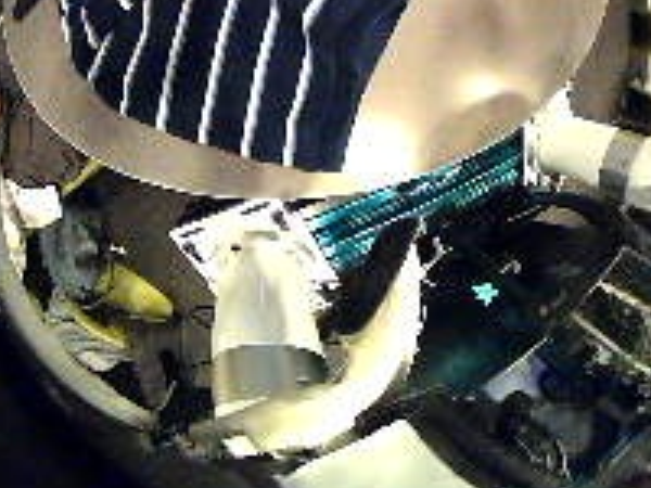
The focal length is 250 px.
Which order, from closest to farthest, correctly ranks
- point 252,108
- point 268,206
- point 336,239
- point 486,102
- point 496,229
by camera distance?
1. point 252,108
2. point 486,102
3. point 268,206
4. point 336,239
5. point 496,229

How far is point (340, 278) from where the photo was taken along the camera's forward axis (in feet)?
1.14

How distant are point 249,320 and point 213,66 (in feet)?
0.58

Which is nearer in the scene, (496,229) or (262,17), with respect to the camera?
(262,17)

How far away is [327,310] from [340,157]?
0.26 meters

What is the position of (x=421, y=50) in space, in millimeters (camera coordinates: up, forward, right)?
(129, 123, 61)

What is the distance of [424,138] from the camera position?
0.555 feet

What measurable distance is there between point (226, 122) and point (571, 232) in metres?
0.45

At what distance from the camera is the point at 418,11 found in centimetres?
10.4

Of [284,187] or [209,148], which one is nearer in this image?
[209,148]

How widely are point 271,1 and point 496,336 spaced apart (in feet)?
1.17

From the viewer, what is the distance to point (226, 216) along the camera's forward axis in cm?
24.5

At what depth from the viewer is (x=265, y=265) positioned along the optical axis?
0.820ft

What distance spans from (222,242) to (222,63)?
178 millimetres

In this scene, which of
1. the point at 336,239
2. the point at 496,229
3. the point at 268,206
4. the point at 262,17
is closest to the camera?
the point at 262,17

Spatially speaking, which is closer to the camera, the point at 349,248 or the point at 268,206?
the point at 268,206

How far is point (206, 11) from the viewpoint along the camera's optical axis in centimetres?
9.2

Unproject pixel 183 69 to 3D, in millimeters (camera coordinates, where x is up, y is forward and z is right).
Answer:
(83, 112, -88)

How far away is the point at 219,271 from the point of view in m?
0.28

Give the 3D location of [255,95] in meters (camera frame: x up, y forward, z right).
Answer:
(0.080, 0.129, -0.046)

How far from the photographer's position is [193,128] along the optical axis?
0.14 meters

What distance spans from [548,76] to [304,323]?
342mm

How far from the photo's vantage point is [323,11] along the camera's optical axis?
89 millimetres
